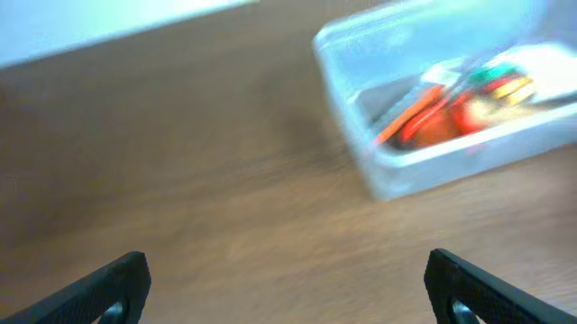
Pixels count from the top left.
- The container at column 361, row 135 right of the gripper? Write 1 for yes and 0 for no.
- 1
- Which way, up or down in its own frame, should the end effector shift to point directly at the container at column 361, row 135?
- down
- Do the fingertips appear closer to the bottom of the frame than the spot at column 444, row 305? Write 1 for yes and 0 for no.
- 0
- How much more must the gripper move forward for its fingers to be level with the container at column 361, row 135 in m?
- roughly 0.174 m
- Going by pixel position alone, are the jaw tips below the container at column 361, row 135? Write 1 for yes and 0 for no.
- 1
